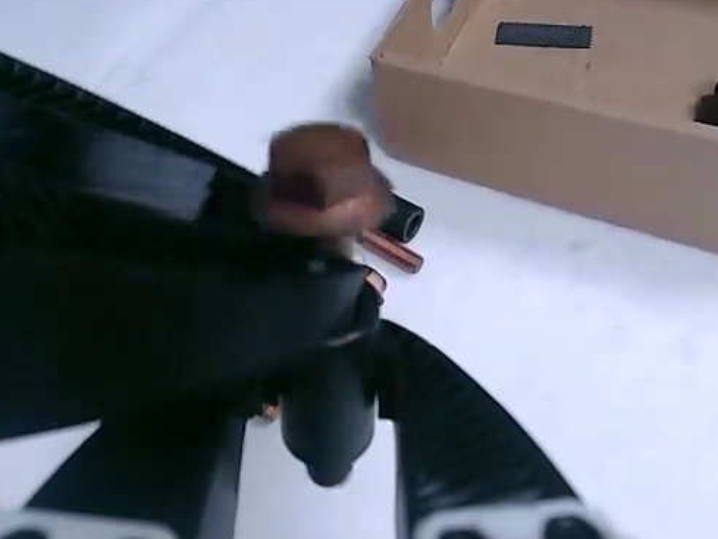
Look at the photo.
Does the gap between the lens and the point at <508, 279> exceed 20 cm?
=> Yes
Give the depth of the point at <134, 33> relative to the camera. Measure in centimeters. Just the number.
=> 43.0
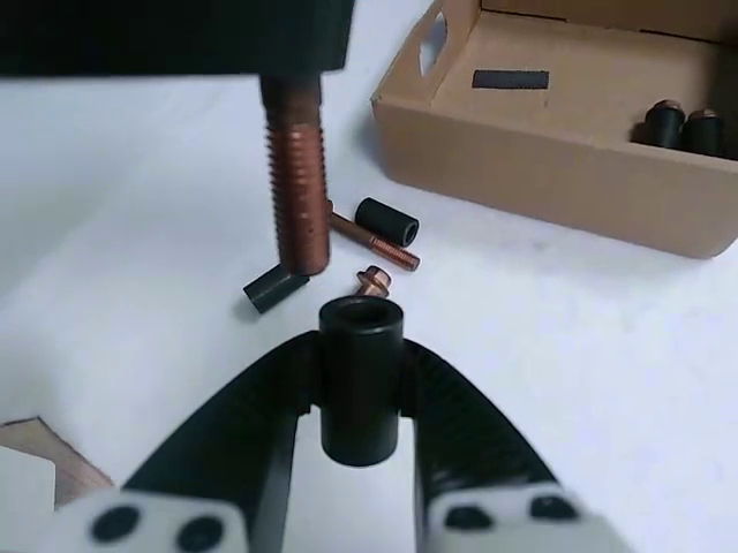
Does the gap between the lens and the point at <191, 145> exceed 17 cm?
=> Yes
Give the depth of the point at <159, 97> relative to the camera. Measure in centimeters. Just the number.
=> 40.5
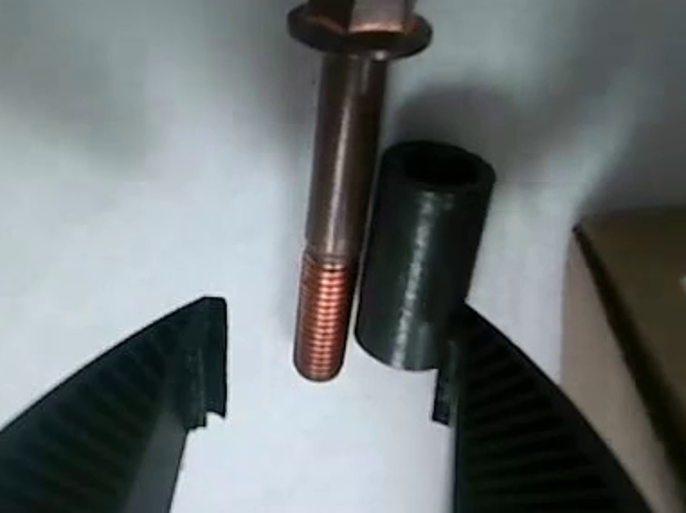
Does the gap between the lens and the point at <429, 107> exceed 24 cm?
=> No
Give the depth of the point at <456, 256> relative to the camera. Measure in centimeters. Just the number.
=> 12.8
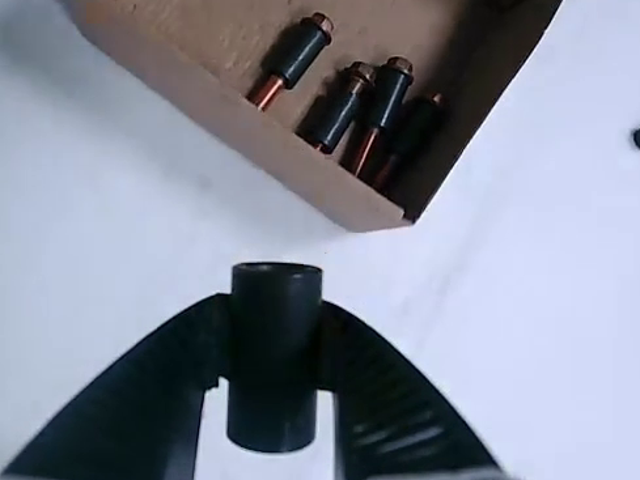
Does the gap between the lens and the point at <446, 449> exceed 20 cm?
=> No
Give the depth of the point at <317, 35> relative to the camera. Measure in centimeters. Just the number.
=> 31.7
